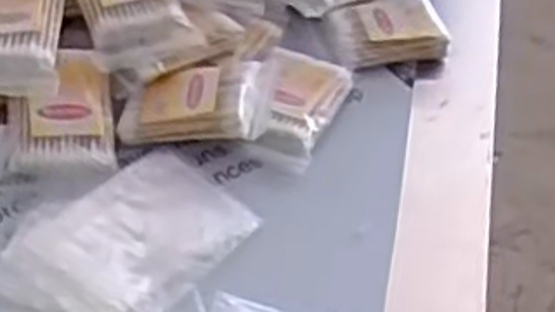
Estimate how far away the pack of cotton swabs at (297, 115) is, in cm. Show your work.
Opposite edges: (316, 59), (284, 163)
Real size: about 6.4 cm
Size in the image = sqrt((316 - 284)^2 + (163 - 59)^2) = 109 px
Focal length: about 1060 px
Depth = focal length * real size / size in the image = 1060 * 6.4 / 109 = 62.2 cm
